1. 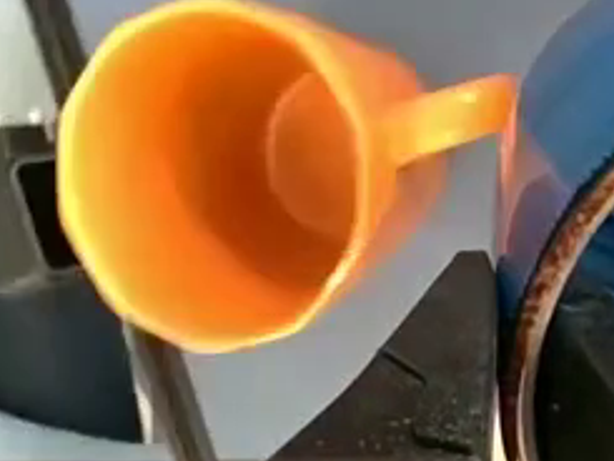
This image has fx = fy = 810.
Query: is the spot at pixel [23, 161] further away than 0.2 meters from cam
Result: yep
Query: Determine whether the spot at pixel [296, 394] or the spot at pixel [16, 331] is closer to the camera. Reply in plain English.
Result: The closer one is the spot at pixel [296, 394].
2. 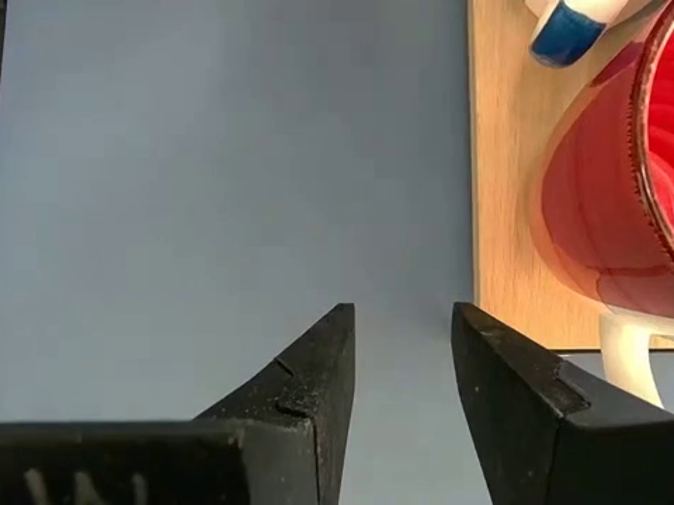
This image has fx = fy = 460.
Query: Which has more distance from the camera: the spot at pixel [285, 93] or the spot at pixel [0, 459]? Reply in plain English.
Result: Farther: the spot at pixel [285, 93]
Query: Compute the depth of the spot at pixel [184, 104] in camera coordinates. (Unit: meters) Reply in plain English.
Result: Its depth is about 0.240 meters.
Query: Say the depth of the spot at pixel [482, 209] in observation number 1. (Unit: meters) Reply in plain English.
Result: The spot at pixel [482, 209] in observation number 1 sits about 0.270 meters away.
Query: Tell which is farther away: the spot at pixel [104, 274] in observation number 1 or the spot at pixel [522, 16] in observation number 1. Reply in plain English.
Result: The spot at pixel [522, 16] in observation number 1, I'd say.
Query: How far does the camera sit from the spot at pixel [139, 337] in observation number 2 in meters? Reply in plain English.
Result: That's 0.234 meters.
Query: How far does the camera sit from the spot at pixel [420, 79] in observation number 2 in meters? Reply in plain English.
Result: That's 0.225 meters.
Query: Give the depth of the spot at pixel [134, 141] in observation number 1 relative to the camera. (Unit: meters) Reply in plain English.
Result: About 0.232 meters.
